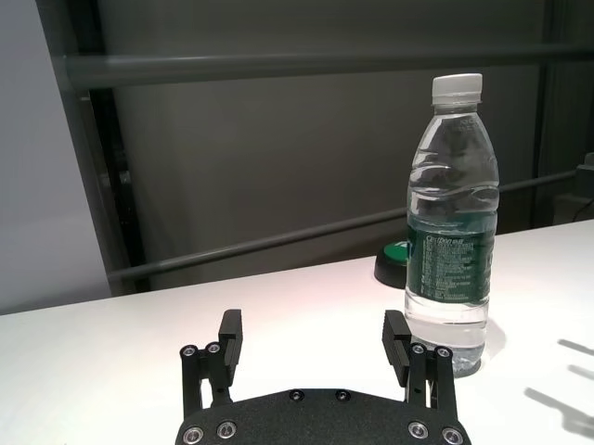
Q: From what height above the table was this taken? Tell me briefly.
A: The lens's height over the table is 20.9 cm.
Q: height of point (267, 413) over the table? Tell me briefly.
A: Point (267, 413) is 13.1 cm above the table.
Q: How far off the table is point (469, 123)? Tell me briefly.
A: Point (469, 123) is 19.3 cm above the table.
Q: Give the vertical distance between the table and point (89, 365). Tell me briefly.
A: Point (89, 365) is 0.0 cm above the table.
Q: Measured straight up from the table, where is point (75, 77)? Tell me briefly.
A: Relative to the table, the height of point (75, 77) is 28.7 cm.
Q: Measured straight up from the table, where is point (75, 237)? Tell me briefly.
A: Measured up from the table, point (75, 237) is at 8.0 cm.
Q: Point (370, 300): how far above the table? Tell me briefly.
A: Relative to the table, the height of point (370, 300) is 0.0 cm.
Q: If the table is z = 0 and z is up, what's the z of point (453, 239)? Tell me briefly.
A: Point (453, 239) is 11.8 cm above the table.
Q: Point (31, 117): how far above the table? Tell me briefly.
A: Relative to the table, the height of point (31, 117) is 22.9 cm.
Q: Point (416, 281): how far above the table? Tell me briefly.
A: Point (416, 281) is 7.9 cm above the table.
